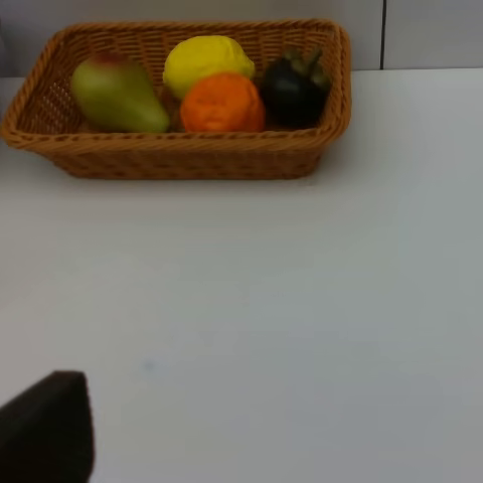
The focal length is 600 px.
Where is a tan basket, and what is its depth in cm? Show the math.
Location: (173, 155)
Edge pixels: (14, 99), (350, 99)
Size in pixels = 350 - 14 = 336 px
Physical size ~ 29.4 cm
Depth = focal length * physical size / size in pixels = 600 * 29.4 / 336 = 52.5 cm
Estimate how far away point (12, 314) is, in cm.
47.5
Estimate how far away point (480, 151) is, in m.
0.576
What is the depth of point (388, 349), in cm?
43.7
